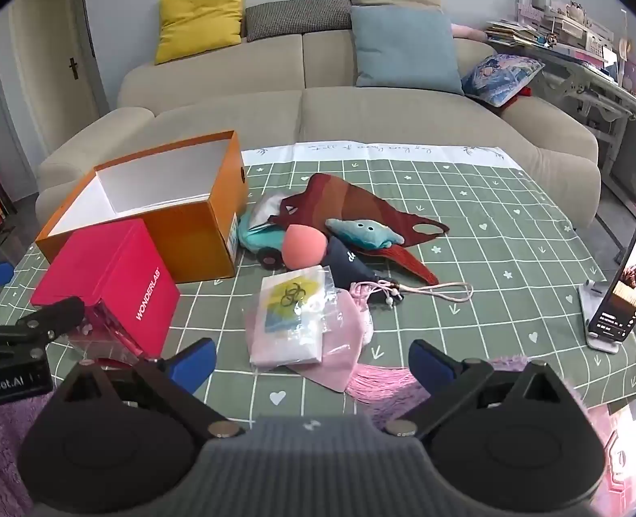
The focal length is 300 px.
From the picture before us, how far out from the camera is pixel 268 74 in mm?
1098

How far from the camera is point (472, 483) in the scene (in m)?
0.041

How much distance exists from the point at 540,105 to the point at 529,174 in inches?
15.23

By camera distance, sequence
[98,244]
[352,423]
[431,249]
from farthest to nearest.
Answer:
[431,249] → [98,244] → [352,423]

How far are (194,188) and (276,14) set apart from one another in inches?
42.02

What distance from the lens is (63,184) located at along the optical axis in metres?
0.748

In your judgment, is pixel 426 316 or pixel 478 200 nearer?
pixel 426 316

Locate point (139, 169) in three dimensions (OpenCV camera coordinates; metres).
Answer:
(-0.307, -0.158, 0.443)

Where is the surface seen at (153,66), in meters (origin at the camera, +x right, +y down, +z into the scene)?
(-0.771, -0.919, 1.068)

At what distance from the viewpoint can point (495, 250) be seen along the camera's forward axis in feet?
1.201

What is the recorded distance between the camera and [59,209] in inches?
13.05

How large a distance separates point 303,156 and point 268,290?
37.7 centimetres

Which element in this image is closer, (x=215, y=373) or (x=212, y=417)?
(x=212, y=417)

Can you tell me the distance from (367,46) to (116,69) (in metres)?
1.354

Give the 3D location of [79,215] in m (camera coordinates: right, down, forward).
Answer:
(-0.393, -0.076, 0.384)

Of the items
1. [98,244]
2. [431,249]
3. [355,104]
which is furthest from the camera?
[355,104]

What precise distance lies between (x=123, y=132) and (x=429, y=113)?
1.126 meters

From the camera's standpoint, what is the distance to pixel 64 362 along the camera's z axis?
0.267 meters

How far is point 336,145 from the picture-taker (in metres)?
0.622

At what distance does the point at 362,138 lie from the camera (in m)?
0.658

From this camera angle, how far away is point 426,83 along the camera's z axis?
0.962 m

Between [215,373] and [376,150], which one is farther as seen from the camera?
[376,150]

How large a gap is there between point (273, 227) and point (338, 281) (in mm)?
120
